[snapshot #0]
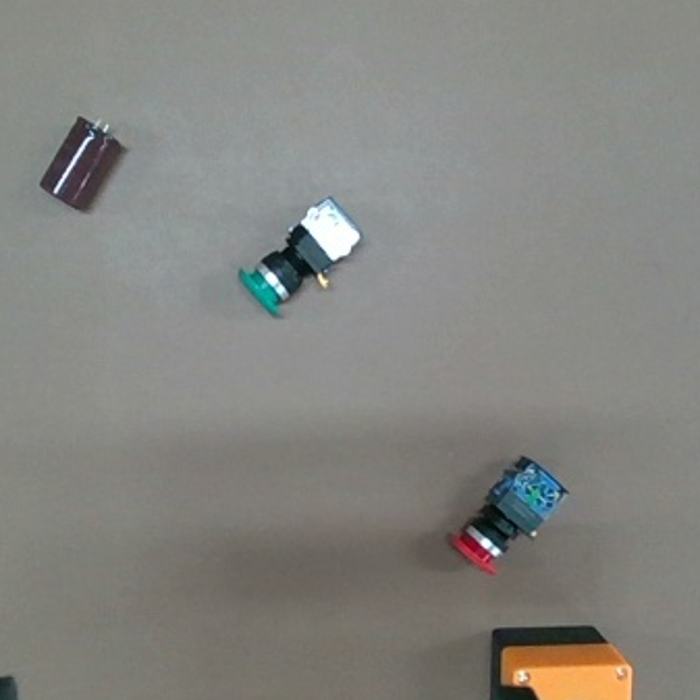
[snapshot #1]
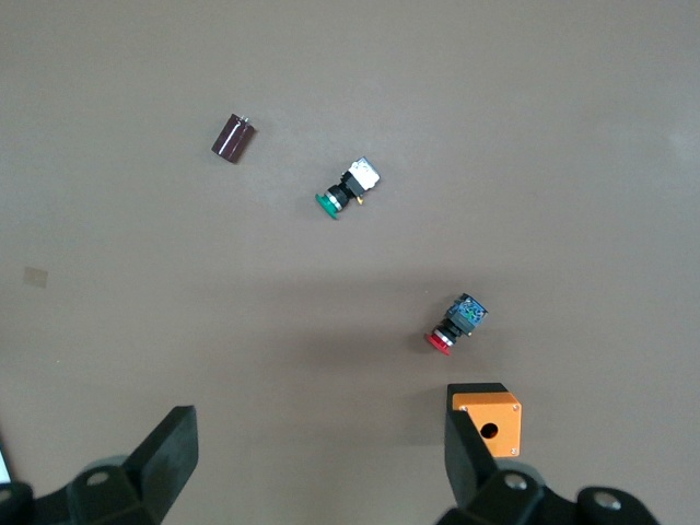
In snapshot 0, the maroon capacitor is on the left.
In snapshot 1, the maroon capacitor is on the left.
